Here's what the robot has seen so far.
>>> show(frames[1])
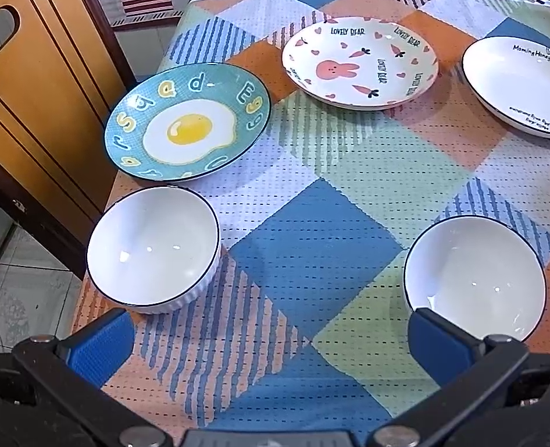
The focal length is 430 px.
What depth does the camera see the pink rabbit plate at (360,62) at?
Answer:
53.9 centimeters
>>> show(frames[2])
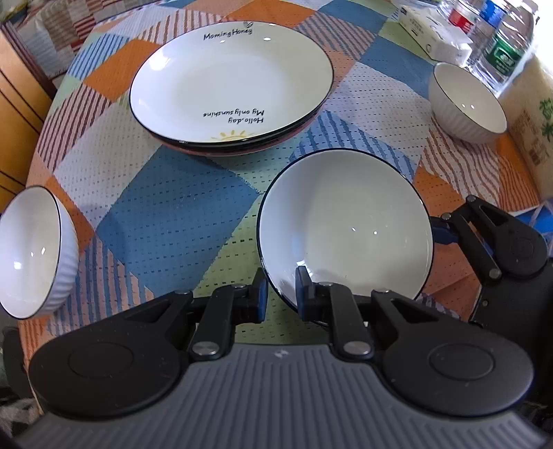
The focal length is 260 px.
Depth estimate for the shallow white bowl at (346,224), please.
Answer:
18.5 centimeters
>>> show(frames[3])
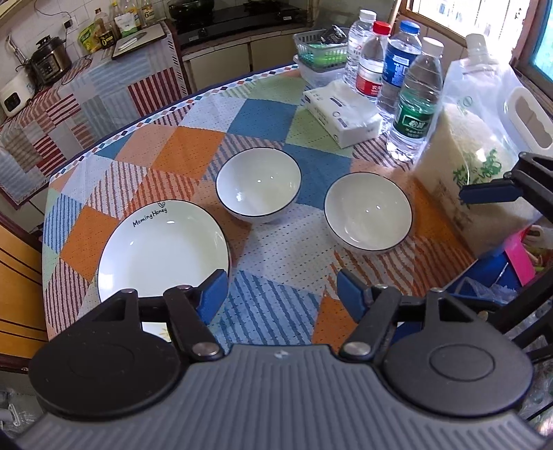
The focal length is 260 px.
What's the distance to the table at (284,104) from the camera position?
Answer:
52.7 centimeters
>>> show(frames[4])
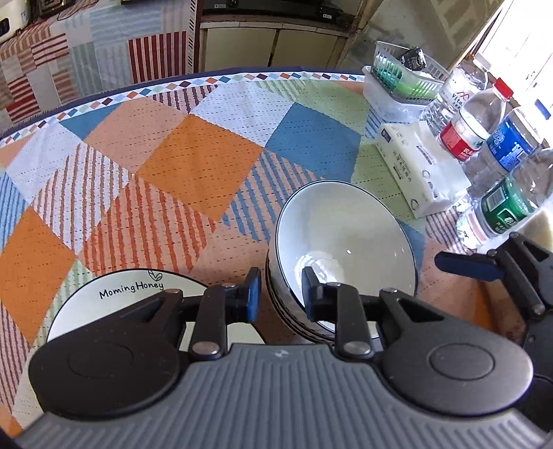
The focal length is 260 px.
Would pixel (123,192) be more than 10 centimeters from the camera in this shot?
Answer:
yep
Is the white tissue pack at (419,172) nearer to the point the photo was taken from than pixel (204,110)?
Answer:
yep
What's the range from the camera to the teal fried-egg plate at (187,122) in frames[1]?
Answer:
50.5 centimeters
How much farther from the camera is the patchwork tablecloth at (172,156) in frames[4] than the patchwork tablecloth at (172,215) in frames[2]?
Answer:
8.3 centimeters
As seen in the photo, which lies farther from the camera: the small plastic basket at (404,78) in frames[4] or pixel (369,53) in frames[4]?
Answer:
pixel (369,53) in frames[4]
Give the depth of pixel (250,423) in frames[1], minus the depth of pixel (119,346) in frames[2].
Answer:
26.0 centimeters
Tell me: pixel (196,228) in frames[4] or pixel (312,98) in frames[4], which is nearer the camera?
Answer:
pixel (196,228) in frames[4]
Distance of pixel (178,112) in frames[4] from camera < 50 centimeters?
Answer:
yep
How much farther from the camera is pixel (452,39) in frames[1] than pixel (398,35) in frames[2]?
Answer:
21.4 centimeters
